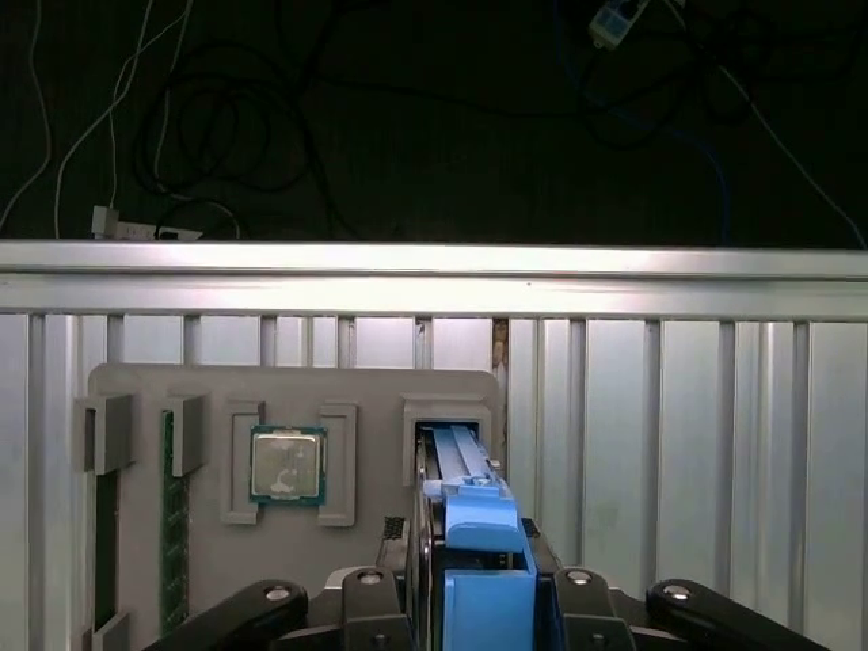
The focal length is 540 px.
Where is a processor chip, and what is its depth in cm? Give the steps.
Position in the image: (288, 455)
Endpoints: (287, 502), (288, 427)
Apparent span = √((288 - 287)² + (502 - 427)²) = 75 px
Actual span ≈ 3.6 cm
Distance = focal length · actual span / apparent span = 540 · 3.6 / 75 = 25.9 cm
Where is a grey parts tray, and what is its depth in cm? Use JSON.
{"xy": [242, 541], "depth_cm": 26.7}
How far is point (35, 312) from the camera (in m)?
0.273
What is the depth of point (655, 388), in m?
0.280
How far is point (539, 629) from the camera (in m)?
0.110
